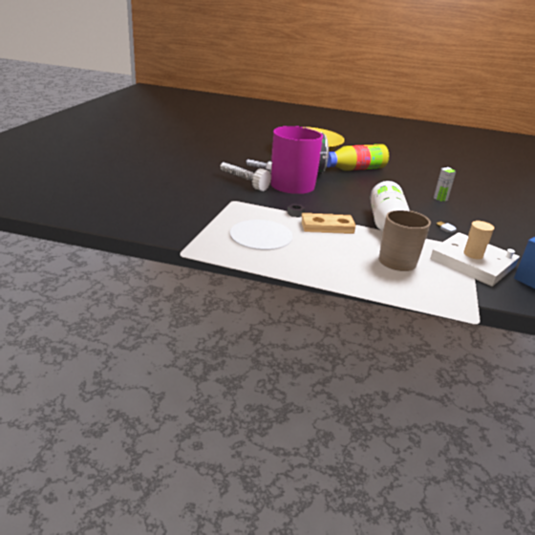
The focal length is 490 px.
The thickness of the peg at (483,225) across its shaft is 29 mm.
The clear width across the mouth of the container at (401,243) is 57 mm.
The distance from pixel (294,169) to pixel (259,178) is 67 mm.
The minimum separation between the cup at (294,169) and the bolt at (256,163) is 27 mm.
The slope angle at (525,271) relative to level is 90 deg.
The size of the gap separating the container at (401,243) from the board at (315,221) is 67 mm.
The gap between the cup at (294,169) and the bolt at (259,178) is 6 mm.
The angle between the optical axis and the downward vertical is 59 deg.
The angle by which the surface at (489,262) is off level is 0 deg.
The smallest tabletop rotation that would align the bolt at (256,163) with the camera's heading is 70 deg.
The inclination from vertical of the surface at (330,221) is 88 deg.
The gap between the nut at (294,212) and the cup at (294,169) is 82 mm.
